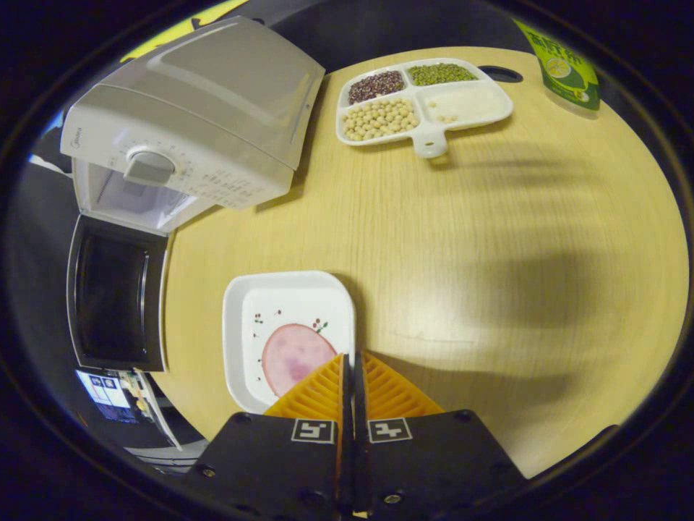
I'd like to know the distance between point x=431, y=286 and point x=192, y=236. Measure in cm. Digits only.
38.0
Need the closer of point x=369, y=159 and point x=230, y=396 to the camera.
point x=369, y=159
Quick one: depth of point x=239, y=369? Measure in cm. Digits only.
19.0
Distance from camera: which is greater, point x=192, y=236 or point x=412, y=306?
point x=192, y=236
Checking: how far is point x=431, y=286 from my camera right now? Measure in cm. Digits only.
12.7
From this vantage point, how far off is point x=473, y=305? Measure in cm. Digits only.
11.4
